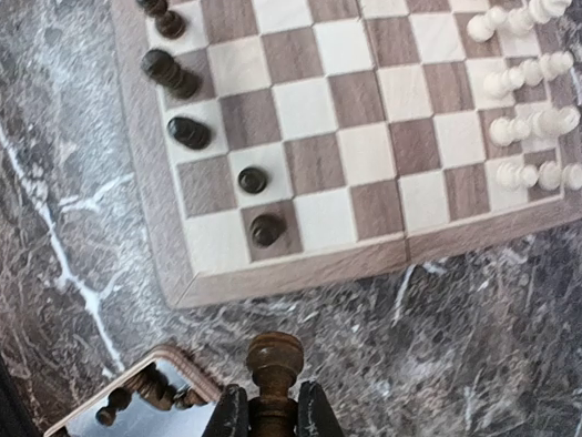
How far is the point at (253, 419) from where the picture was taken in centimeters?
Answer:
I'd say 7.9 cm.
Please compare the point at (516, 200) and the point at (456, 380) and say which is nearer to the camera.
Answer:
The point at (516, 200), it seems.
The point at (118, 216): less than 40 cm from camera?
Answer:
yep
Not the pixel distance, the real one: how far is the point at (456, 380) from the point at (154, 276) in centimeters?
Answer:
23.0 cm or so.
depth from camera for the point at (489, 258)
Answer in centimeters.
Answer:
24.0 cm, roughly.
